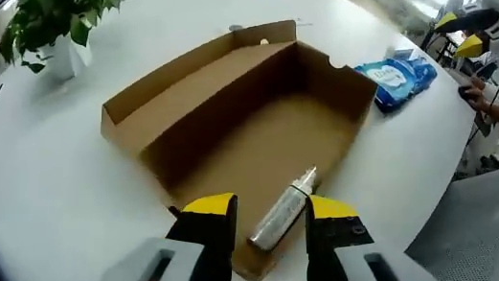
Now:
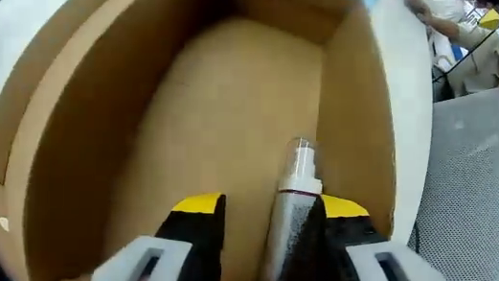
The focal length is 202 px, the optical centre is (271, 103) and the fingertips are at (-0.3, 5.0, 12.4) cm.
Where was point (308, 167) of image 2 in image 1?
[309, 180]
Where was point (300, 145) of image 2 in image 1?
[309, 168]
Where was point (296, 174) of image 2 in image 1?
[298, 181]
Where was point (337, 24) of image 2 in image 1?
[362, 106]
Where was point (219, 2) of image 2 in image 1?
[293, 79]
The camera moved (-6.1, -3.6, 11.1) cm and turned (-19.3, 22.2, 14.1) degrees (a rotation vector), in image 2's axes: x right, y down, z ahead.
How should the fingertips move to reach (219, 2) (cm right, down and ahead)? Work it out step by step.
In image 1: (293, 79)
Lens distortion: too large to triangulate
Estimated depth ≈ 19.9 cm
Right of the camera ≈ -5.8 cm
Down from the camera ≈ -11.2 cm
From the fingertips = (right, down, depth) − fingertips = (-5.8, -11.2, 19.9) − (-0.3, 5.0, 12.4) = (-5.5, -16.2, 7.5) cm
Is that point where the fingertips would close? no
